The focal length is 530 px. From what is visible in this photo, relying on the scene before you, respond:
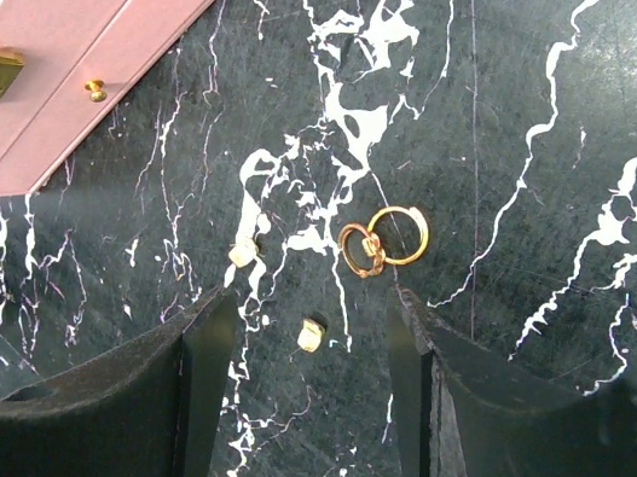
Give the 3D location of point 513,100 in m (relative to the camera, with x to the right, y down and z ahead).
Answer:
(0.061, -0.043, 0.162)

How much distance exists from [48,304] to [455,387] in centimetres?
32.5

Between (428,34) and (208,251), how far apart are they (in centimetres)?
13.7

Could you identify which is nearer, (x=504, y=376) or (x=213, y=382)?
(x=504, y=376)

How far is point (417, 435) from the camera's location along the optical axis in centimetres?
9.4

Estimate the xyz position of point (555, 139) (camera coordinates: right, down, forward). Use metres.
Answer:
(0.072, -0.030, 0.157)

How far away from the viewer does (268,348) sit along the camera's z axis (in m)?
0.24

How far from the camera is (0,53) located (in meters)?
0.19

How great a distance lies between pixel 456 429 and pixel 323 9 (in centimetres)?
16.9

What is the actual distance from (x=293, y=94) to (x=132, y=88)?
0.10 metres

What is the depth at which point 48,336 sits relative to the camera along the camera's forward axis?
13.50 inches

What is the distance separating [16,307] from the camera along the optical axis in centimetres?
36.1

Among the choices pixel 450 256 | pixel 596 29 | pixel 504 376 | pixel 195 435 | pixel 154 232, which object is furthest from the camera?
pixel 154 232

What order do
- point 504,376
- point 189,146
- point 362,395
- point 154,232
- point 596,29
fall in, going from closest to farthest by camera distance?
1. point 504,376
2. point 596,29
3. point 362,395
4. point 189,146
5. point 154,232

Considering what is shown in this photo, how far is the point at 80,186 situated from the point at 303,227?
0.15 metres

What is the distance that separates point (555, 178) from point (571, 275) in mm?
31

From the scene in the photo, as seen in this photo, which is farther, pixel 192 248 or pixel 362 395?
pixel 192 248

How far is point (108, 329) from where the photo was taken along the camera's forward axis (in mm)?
304

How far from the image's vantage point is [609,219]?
15.2 cm

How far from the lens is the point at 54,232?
0.32m

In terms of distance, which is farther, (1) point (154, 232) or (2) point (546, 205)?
(1) point (154, 232)

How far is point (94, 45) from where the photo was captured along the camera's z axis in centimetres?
21.3

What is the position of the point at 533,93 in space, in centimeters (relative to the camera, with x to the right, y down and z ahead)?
(6.6, -4.5, 15.9)
